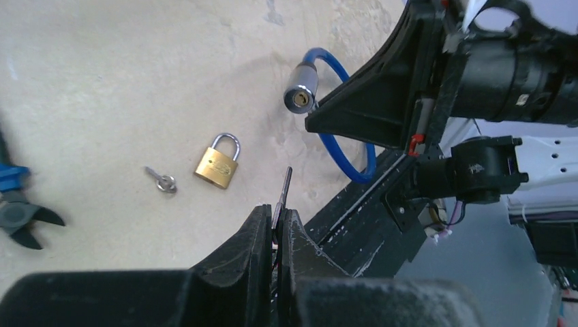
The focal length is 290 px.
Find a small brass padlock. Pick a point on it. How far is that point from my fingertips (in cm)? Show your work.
Where the fingertips would meet: at (277, 214), depth ≈ 14.8 cm
Small brass padlock: at (218, 166), depth ≈ 29.7 cm
Ahead = object depth − fingertip depth = 29.7 − 14.8 = 14.9 cm
Right of the fingertips ≈ -6.8 cm
Down from the fingertips ≈ -2.4 cm
Straight-line distance = √(ahead² + right² + down²) = √(14.9² + (-6.8)² + (-2.4)²) = 16.6 cm
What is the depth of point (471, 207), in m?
0.583
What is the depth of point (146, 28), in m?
0.294
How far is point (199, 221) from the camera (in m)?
0.288
